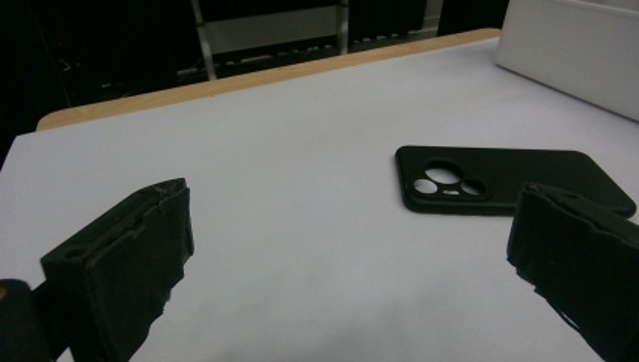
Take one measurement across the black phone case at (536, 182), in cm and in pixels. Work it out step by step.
Physical span ≈ 16.3 cm
Edges: (399, 179), (614, 185)
Span in the image = √((614 - 399)² + (185 - 179)²) = 215 px
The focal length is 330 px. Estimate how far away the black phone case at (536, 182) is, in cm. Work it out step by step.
Depth = focal length · physical span / span in the image = 330 · 16.3 / 215 = 25.0 cm
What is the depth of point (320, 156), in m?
0.296
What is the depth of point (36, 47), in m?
1.030
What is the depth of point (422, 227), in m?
0.229
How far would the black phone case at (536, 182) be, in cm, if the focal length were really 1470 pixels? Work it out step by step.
Depth = focal length · physical span / span in the image = 1470 · 16.3 / 215 = 111.4 cm
